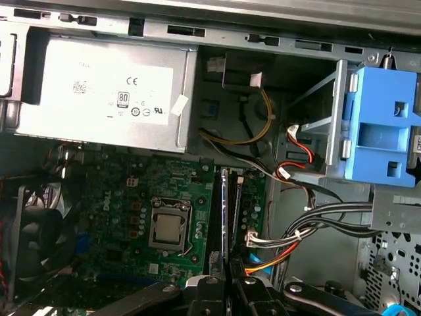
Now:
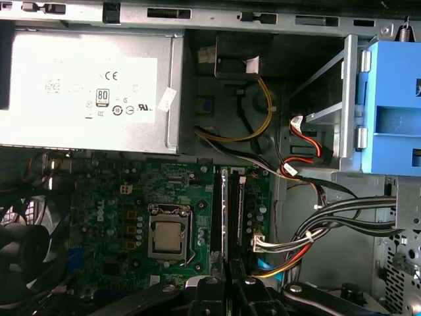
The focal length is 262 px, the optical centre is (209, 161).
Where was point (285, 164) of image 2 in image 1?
[280, 168]
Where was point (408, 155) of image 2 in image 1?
[384, 166]
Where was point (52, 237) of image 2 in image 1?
[64, 221]
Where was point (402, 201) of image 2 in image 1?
[378, 206]
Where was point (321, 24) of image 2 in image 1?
[317, 48]
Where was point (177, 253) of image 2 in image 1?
[176, 244]
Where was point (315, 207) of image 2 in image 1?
[305, 208]
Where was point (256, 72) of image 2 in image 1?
[258, 86]
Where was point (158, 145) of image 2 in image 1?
[169, 145]
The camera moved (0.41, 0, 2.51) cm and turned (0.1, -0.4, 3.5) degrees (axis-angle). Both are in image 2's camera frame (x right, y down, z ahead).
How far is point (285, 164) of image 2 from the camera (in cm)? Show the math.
In image 1: (280, 168)
Lens distortion: small
With the camera's turn undone = (280, 168) rotated by (-0.1, 0.4, -3.5) degrees = (282, 164)
Disparity in x = 282 - 285 = -3 px, too small to triangulate
Depth by eye: about 24.0 cm
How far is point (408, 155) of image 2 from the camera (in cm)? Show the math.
In image 1: (384, 166)
Lens distortion: small
With the camera's turn undone = (384, 166) rotated by (-0.1, 0.4, -3.5) degrees = (387, 156)
Disparity in x = 387 - 408 = -21 px
Pixels from centre = 387 - 209 = 178 px
Depth = (focal length * move right - pixels from centre * move ahead) / disparity = (262 * 0.41 - 178 * 2.51) / (-21) = (107.42 - 446.78) / (-21) = -339.36 / (-21) = 16.2 cm
